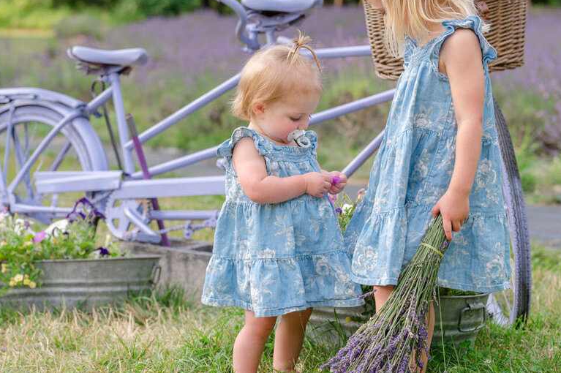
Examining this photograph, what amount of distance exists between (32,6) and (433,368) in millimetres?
22957

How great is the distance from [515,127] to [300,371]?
4.59 metres

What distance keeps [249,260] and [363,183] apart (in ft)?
12.4

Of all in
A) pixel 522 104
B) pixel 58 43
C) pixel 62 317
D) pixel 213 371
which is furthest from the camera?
pixel 58 43

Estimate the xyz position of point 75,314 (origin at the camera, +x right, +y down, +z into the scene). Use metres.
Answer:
(-0.77, 0.48, 3.02)

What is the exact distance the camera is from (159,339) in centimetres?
273

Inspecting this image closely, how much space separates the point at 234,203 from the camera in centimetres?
229

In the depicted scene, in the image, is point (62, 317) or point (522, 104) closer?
point (62, 317)

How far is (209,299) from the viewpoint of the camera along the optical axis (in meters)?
2.29

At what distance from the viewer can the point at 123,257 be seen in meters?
3.08

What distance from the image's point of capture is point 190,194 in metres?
3.25

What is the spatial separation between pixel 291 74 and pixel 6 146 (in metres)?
2.24

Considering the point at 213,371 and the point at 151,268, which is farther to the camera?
the point at 151,268

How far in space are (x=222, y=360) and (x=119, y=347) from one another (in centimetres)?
40

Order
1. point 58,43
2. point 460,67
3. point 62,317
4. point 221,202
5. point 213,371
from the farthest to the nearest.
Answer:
point 58,43 → point 221,202 → point 62,317 → point 213,371 → point 460,67

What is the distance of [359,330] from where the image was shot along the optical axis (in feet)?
6.61

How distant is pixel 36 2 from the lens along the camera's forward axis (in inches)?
917

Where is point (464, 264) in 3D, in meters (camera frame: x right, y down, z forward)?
(0.50, 0.21, 2.10)

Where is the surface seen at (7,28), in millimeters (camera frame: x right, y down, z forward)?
(-7162, -4175, 21199)

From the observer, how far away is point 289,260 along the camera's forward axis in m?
2.19

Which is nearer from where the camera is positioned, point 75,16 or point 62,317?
point 62,317

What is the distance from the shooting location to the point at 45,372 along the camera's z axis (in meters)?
2.52

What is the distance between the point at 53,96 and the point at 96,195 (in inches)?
22.8
